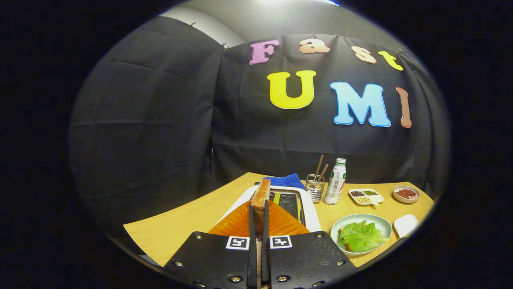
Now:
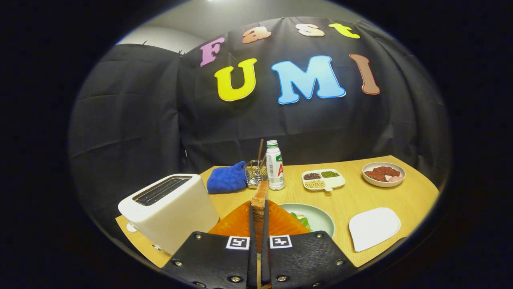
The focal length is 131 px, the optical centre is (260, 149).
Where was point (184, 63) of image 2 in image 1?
[229, 57]
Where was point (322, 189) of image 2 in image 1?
[370, 204]
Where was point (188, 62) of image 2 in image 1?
[234, 57]
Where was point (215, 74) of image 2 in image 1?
[268, 77]
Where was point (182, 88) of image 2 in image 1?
[225, 82]
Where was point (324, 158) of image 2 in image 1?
[360, 179]
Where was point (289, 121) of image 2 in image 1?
[340, 141]
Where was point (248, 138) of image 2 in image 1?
[296, 151]
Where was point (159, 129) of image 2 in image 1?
[190, 120]
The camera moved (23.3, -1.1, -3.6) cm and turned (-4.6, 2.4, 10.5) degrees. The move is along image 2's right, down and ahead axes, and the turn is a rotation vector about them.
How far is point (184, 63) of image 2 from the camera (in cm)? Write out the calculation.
Same point in image 1: (229, 57)
Lens distortion: too large to triangulate
Depth ≈ 80.8 cm
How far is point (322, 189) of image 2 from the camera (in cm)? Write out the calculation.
Same point in image 1: (370, 204)
Lens distortion: too large to triangulate
Depth ≈ 40.1 cm
